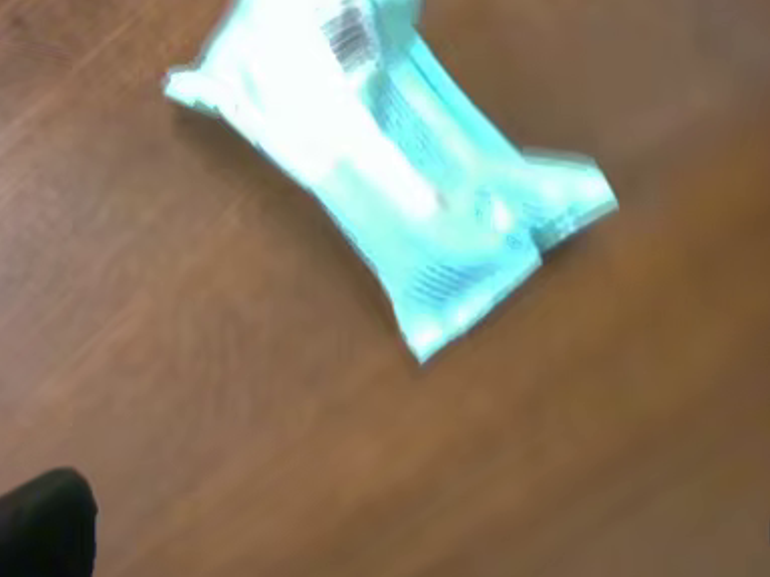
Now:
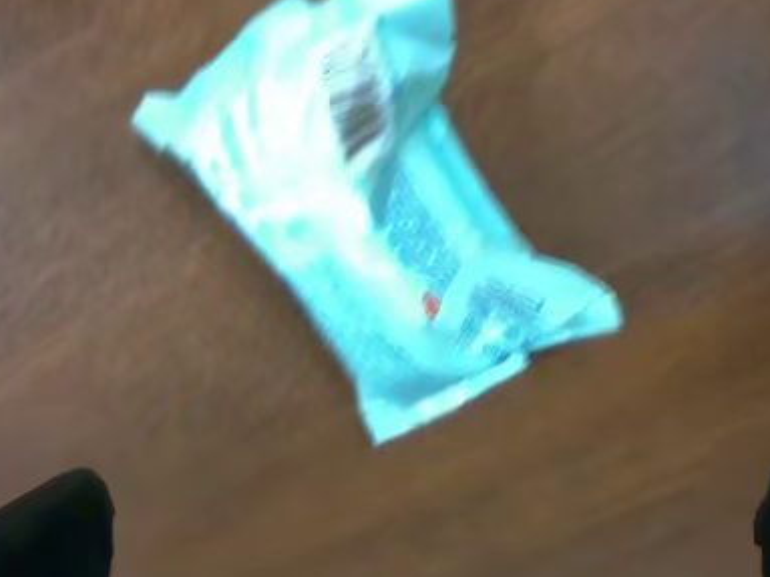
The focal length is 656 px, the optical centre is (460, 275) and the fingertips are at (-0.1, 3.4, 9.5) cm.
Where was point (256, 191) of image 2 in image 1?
[274, 118]
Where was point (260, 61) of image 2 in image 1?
[259, 12]
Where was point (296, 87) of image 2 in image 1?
[292, 24]
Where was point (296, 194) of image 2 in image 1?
[308, 111]
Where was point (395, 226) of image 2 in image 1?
[398, 134]
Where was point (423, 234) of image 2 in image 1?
[424, 142]
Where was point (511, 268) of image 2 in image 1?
[508, 169]
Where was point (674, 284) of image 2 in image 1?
[663, 167]
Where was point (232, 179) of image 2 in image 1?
[254, 114]
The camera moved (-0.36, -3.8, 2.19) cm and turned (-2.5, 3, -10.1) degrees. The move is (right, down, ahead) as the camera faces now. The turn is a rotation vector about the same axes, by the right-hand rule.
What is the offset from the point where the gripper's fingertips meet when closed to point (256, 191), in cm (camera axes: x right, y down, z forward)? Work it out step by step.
In image 1: (274, 118)
Lens distortion: small
Without the rotation = (274, 118) rotated by (2.5, -3, 10.1) degrees = (268, 51)
Parallax in y = 51 - 191 = -140 px
Pixels from centre = 51 - 275 = -224 px
Depth = (focal length · move down - pixels from centre · move ahead) / parallax = (656 · (-3.8) - (-224) · 2.19) / (-140) = (-2492.8 - (-490.56)) / (-140) = -2002.24 / (-140) = 14.3 cm
Right of the camera = (x - centre x) · depth / focal length = (256 - 460) · 14.3 / 656 = -4.4 cm
Down from the camera = (y - centre y) · depth / focal length = (191 - 275) · 14.3 / 656 = -1.8 cm
From the fingertips = (right, down, depth) - fingertips = (-4.4, -1.8, 14.3) - (-0.1, 3.4, 9.5) = (-4.3, -5.2, 4.8) cm
Would the fingertips close on that exact spot? no
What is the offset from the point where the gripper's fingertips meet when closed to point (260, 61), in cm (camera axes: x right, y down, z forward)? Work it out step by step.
In image 1: (259, 12)
Lens distortion: small
Without the rotation = (259, 12) rotated by (2.5, -3, 10.1) degrees = (271, -62)
Parallax in y = -62 - 61 = -123 px
Pixels from centre = -62 - 275 = -337 px
Depth = (focal length · move down - pixels from centre · move ahead) / parallax = (656 · (-3.8) - (-337) · 2.19) / (-123) = (-2492.8 - (-738.03)) / (-123) = -1754.77 / (-123) = 14.3 cm
Right of the camera = (x - centre x) · depth / focal length = (260 - 460) · 14.3 / 656 = -4.4 cm
Down from the camera = (y - centre y) · depth / focal length = (61 - 275) · 14.3 / 656 = -4.7 cm
From the fingertips = (right, down, depth) - fingertips = (-4.4, -4.7, 14.3) - (-0.1, 3.4, 9.5) = (-4.3, -8.1, 4.8) cm
Would the fingertips close on that exact spot? no
